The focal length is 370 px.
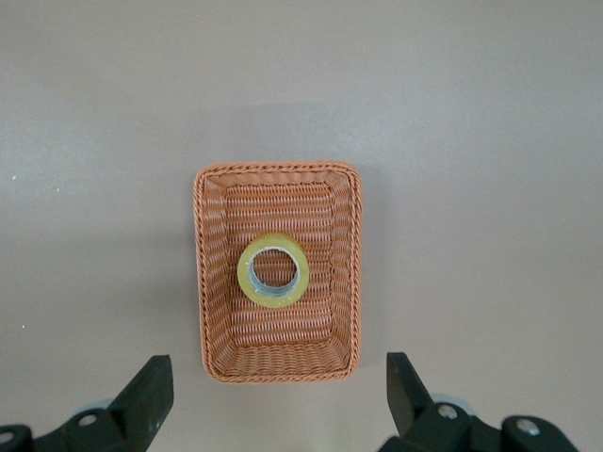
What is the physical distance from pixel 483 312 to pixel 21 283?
782 millimetres

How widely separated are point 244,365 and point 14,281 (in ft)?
1.345

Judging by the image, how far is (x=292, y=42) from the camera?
553 millimetres

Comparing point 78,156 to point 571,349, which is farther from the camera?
point 571,349

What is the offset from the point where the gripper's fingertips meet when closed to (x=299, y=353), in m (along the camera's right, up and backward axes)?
(0.003, -0.153, -0.450)

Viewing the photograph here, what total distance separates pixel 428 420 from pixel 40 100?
0.687 m

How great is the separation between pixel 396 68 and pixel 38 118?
22.19 inches

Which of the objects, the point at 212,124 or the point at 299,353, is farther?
the point at 299,353

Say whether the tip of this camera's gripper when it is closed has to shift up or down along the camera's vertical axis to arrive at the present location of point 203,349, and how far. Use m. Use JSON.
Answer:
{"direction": "down", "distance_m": 0.132}

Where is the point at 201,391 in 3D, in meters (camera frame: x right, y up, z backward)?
(-0.180, -0.287, -0.634)

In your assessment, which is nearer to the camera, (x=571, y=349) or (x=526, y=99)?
(x=526, y=99)

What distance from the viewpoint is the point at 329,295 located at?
61.6cm

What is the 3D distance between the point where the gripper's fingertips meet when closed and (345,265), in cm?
41.3

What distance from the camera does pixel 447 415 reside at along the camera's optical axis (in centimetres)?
10.2

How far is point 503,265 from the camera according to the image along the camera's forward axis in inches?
23.91

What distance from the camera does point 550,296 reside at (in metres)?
0.616

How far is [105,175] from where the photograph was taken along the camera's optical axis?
0.580 meters

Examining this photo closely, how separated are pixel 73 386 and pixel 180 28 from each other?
0.621m

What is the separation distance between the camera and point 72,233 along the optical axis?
59.5 cm

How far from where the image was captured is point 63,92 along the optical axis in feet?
1.838

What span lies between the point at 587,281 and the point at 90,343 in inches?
33.54

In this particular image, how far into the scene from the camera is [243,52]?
0.555 m

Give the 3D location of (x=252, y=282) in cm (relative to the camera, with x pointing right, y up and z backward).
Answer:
(-8.0, -8.4, -56.4)

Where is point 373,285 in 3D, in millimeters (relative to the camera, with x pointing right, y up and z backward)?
(117, -98, -611)

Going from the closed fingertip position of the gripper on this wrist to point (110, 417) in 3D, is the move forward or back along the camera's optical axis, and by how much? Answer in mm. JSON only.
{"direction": "back", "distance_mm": 57}
